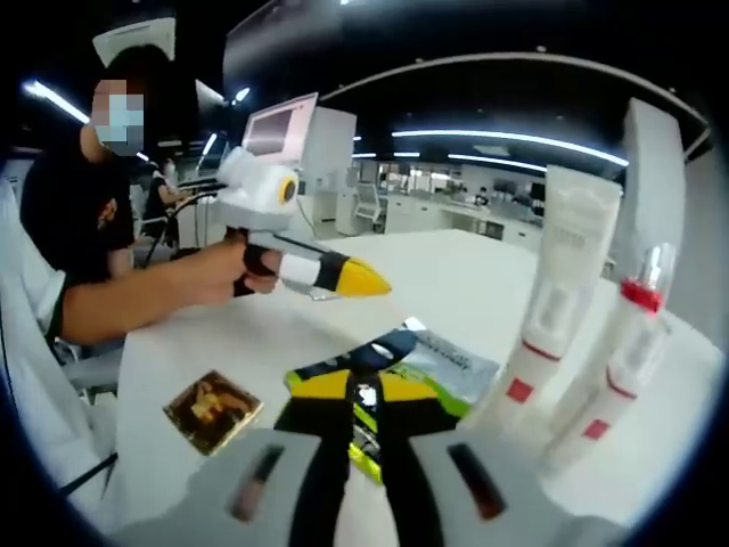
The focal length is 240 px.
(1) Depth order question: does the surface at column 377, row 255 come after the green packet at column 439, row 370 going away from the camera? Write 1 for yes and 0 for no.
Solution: 1
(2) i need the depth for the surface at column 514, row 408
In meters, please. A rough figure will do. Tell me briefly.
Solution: Depth: 0.1 meters.
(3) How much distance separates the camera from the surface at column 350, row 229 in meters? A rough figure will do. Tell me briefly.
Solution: 3.9 meters, roughly.
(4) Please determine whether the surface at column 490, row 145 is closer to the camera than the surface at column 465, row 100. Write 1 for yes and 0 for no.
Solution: 0
